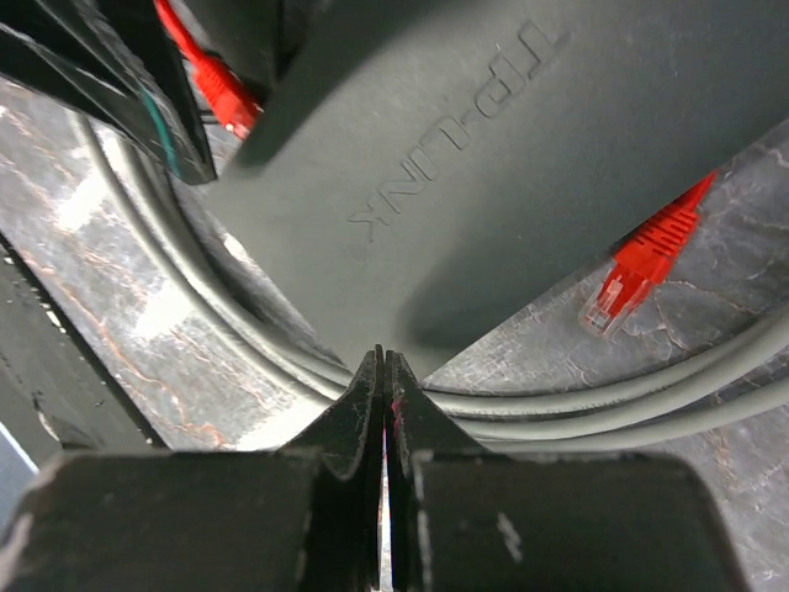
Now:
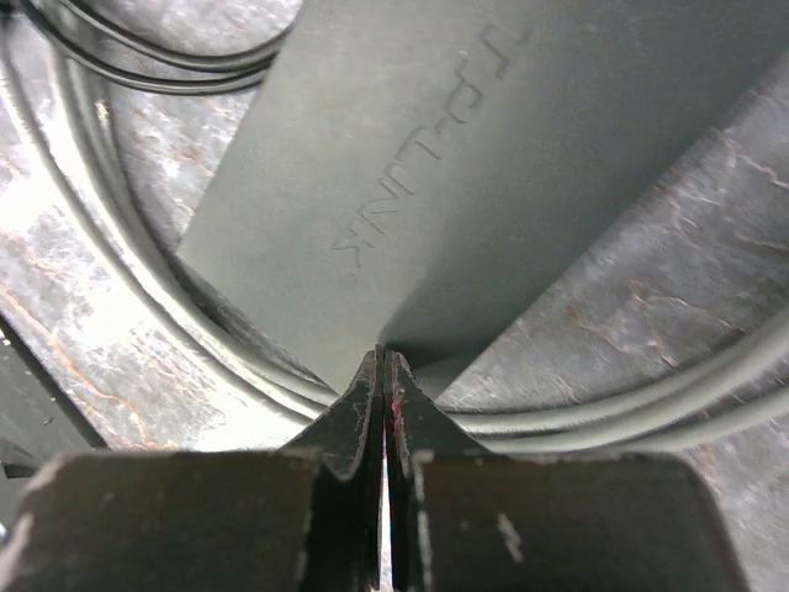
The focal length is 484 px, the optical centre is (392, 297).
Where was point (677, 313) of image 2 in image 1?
[686, 297]
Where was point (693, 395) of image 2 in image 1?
[704, 378]
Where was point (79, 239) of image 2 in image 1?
[124, 234]
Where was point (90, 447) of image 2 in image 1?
[136, 427]
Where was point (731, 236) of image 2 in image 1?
[739, 219]
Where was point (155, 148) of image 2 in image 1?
hidden
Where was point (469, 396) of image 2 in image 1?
[483, 379]
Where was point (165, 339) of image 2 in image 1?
[201, 326]
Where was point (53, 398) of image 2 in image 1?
[103, 382]
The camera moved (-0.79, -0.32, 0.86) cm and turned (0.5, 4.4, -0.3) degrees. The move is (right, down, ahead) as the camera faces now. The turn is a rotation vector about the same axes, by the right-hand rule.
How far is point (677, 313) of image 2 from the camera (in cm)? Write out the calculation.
Match in image 1: (686, 297)
Lens distortion: small
With the camera's turn undone = (686, 297) rotated by (-0.5, -4.4, 0.3) degrees = (637, 303)
Disparity in x = 637 - 677 = -40 px
Pixels from centre = 637 - 392 = 245 px
Depth = (focal length * move right - pixels from centre * move ahead) / disparity = (484 * (-0.79) - 245 * 0.86) / (-40) = (-382.36 - 210.7) / (-40) = -593.06 / (-40) = 14.8 cm
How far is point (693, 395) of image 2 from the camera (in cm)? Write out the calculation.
Match in image 1: (704, 378)
Lens distortion: small
With the camera's turn undone = (704, 378) rotated by (-0.5, -4.4, 0.3) degrees = (654, 380)
Disparity in x = 654 - 693 = -39 px
Pixels from centre = 654 - 392 = 262 px
Depth = (focal length * move right - pixels from centre * move ahead) / disparity = (484 * (-0.79) - 262 * 0.86) / (-39) = (-382.36 - 225.32) / (-39) = -607.68 / (-39) = 15.6 cm
